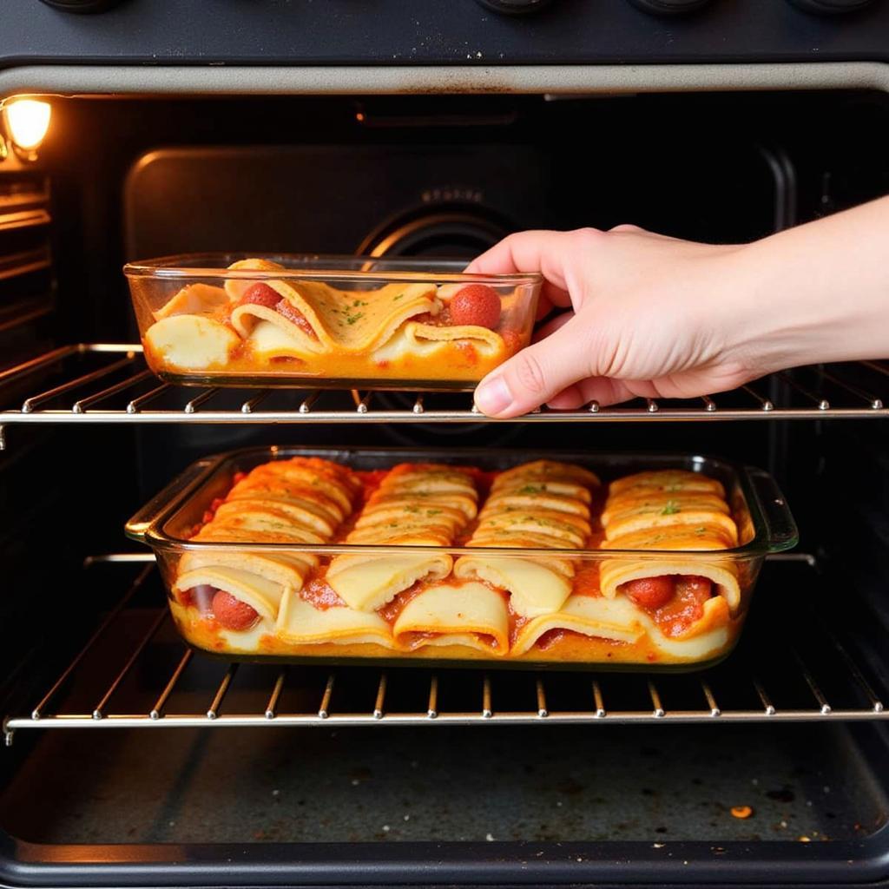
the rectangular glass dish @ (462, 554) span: 36.0 cm
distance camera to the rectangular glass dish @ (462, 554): 84.5 cm
